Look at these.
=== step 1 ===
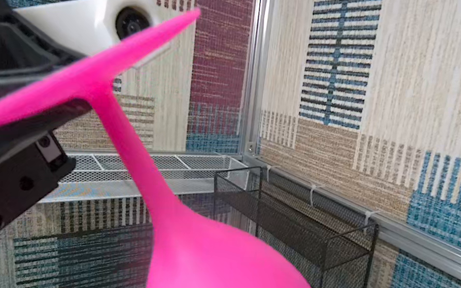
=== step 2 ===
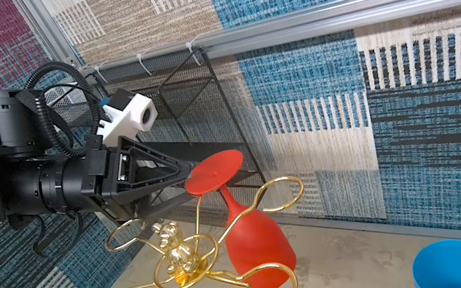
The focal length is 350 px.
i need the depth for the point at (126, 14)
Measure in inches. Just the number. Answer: 28.1
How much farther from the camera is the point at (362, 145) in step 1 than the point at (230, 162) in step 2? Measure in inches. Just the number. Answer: 7.1
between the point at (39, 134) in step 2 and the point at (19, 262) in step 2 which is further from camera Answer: point at (19, 262) in step 2
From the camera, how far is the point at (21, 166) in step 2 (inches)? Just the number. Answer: 14.9
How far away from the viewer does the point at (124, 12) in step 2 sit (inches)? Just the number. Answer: 28.1
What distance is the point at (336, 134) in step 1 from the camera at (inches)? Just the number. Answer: 25.5
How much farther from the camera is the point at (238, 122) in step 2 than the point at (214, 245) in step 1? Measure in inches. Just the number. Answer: 23.9
